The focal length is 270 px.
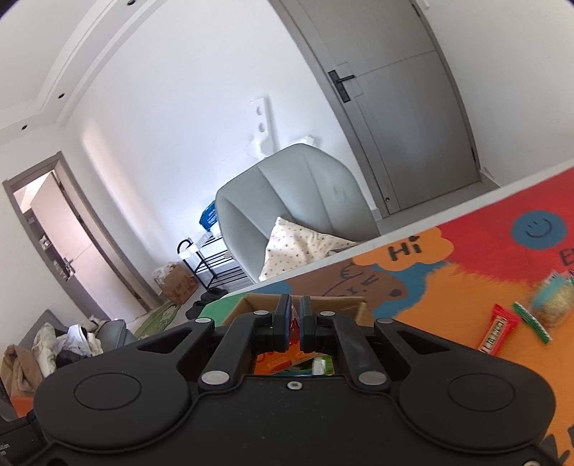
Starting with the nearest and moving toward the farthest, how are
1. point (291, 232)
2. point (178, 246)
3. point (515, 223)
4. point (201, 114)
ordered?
1. point (515, 223)
2. point (291, 232)
3. point (201, 114)
4. point (178, 246)

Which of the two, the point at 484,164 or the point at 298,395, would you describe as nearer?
the point at 298,395

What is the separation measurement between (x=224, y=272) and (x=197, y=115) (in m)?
1.367

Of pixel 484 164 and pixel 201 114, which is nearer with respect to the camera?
pixel 484 164

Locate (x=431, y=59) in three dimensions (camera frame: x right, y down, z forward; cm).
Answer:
(87.8, -114.1, 127.9)

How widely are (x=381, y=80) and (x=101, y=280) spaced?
3267 millimetres

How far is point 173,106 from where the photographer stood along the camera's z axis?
5.531ft

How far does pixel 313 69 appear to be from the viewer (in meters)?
1.458

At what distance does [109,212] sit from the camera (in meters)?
2.228

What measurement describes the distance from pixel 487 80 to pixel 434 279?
1316 millimetres

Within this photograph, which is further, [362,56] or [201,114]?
[201,114]

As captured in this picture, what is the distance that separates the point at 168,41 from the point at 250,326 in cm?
218.1

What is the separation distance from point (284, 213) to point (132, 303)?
2.559m

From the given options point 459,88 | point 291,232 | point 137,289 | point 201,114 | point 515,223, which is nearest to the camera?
point 515,223

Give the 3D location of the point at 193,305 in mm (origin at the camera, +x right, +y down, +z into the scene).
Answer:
(-835, 573, 2052)

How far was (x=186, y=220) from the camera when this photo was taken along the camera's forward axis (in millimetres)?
2198

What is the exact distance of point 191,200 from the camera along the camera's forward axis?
208.2 centimetres

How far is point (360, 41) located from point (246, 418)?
1.837m

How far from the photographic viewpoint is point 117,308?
2.594 meters

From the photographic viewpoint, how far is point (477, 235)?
0.322 metres

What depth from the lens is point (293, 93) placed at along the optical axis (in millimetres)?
1559

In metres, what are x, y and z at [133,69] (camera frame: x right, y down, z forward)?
(-1.290, -1.331, 1.532)

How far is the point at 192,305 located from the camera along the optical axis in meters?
2.061
